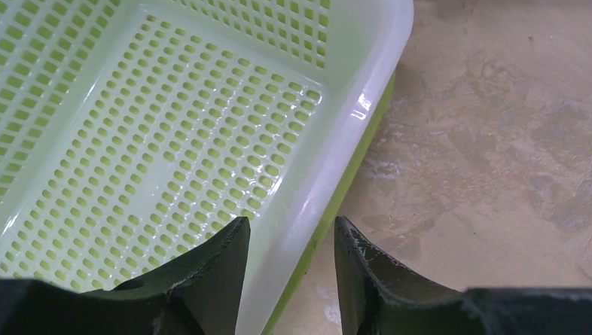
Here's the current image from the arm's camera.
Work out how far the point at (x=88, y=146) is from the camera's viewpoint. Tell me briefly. In camera coordinates, the point at (x=88, y=146) has a depth of 280 millimeters.
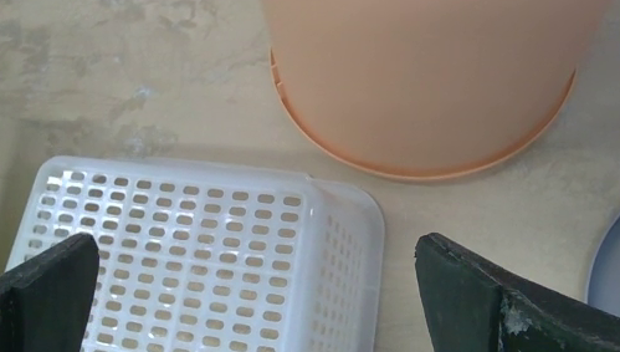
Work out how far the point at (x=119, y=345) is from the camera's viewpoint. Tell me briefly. In camera coordinates, the point at (x=119, y=345) has a depth of 293 millimeters.
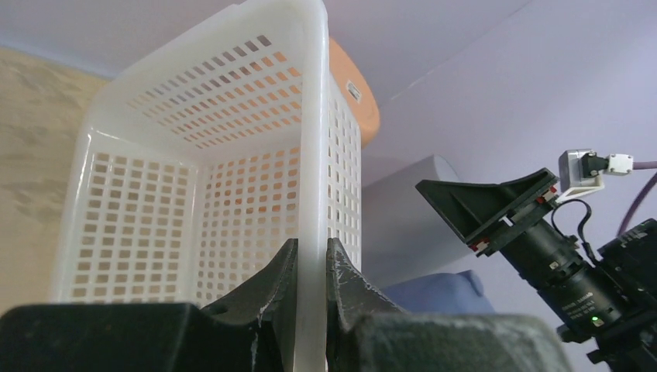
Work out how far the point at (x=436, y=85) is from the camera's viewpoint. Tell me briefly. In camera coordinates, the point at (x=436, y=85) has a depth of 796 millimeters.
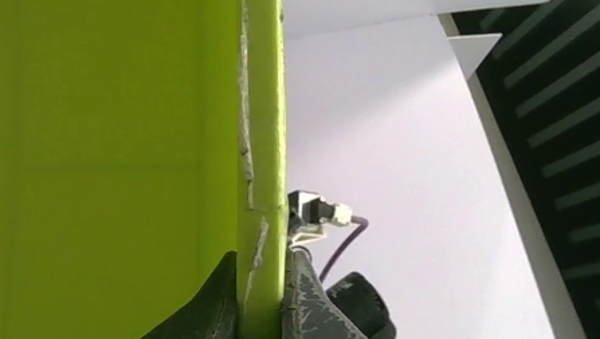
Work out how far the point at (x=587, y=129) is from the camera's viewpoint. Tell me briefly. In camera coordinates, the point at (x=587, y=129) has a depth of 2792 millimeters.
